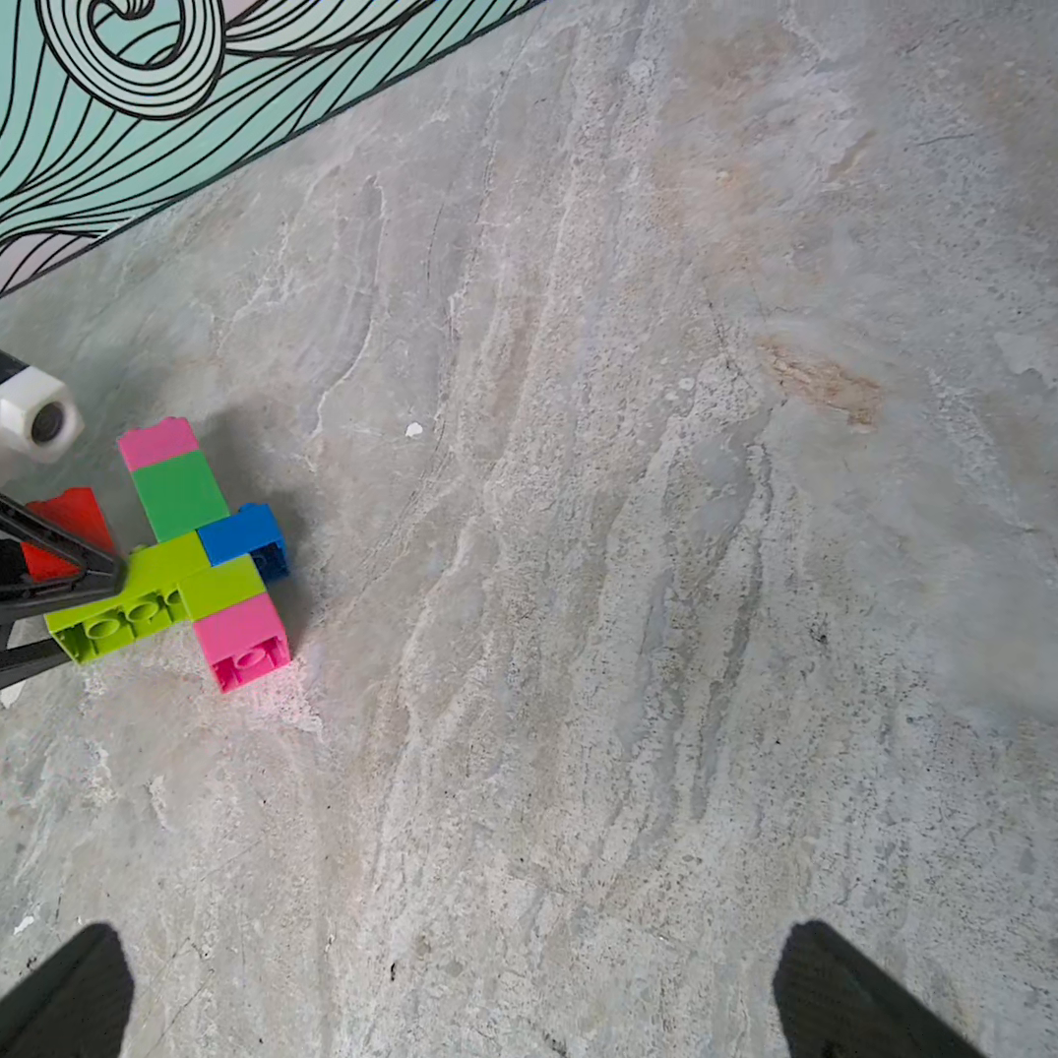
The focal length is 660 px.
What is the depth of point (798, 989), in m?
0.10
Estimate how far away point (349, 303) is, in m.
0.37
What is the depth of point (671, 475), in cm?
27.1
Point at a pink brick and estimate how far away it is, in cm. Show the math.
Pixel: (245, 641)
Edges: (205, 659), (283, 627)
Size in pixels = √((283 − 205)² + (659 − 627)²) = 84 px
Real size ≈ 3.2 cm
Depth = focal length × real size ÷ size in pixels = 660 × 3.2 ÷ 84 = 25.1 cm
